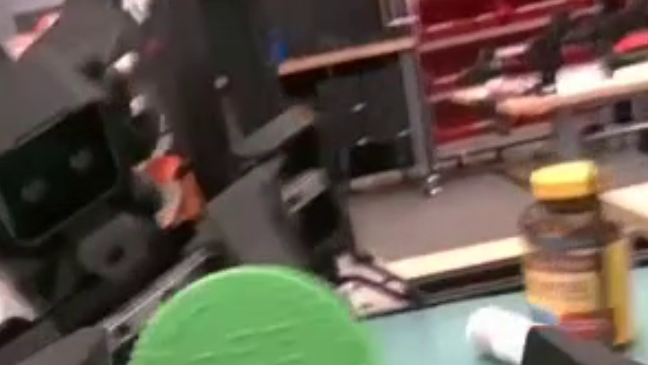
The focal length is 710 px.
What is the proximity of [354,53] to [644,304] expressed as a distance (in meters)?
3.94

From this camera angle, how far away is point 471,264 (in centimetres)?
72.3

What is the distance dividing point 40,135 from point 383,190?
458.5 centimetres

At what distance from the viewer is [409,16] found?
14.498ft

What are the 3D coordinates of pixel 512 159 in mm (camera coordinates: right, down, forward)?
(1184, -138, 4719)

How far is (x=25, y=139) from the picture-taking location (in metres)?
0.20

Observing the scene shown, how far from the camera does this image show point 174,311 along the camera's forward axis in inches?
4.70

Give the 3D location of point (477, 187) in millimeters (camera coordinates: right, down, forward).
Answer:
(899, 40, 4380)

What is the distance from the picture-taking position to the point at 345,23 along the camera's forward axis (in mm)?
4430

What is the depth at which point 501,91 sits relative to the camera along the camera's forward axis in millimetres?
2552

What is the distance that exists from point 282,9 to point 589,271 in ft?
13.43

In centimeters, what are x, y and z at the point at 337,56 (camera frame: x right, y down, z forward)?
(6.4, -76.1, 443.9)

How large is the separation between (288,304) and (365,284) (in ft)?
1.83

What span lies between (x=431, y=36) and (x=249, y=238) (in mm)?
4322

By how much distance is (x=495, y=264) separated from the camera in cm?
71.1

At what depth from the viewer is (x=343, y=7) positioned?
14.529 feet

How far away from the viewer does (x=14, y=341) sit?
206 millimetres
